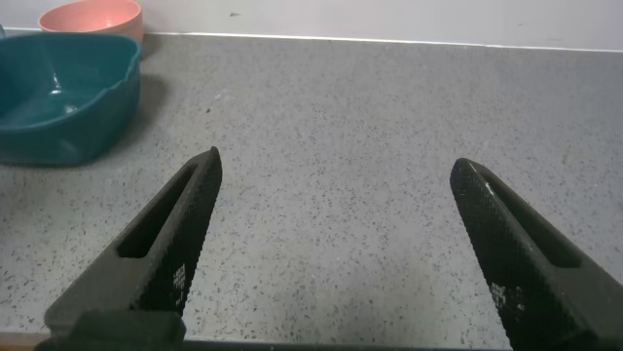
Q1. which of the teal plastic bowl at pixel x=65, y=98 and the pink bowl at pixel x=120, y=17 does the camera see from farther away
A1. the pink bowl

